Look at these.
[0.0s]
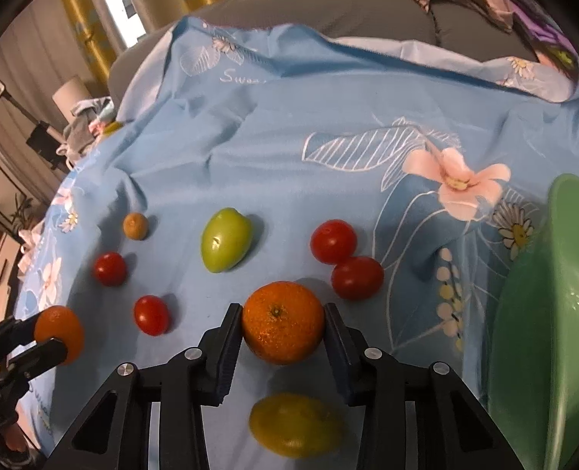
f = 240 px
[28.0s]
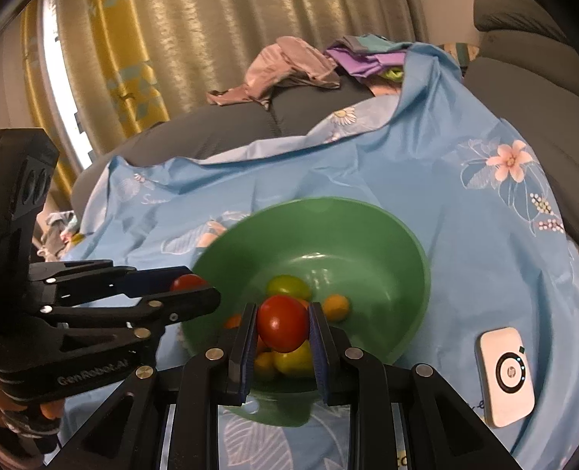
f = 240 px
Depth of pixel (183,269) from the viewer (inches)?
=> Around 6 inches.
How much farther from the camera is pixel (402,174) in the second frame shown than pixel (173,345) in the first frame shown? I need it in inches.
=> 11 inches.
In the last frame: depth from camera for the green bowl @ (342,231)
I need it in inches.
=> Around 10 inches.
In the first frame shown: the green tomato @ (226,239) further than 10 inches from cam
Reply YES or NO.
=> NO.
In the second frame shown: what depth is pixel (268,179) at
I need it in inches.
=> Around 19 inches.
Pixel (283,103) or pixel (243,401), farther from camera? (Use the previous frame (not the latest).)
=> Pixel (283,103).
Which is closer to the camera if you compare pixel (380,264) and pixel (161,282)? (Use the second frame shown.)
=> Pixel (161,282).
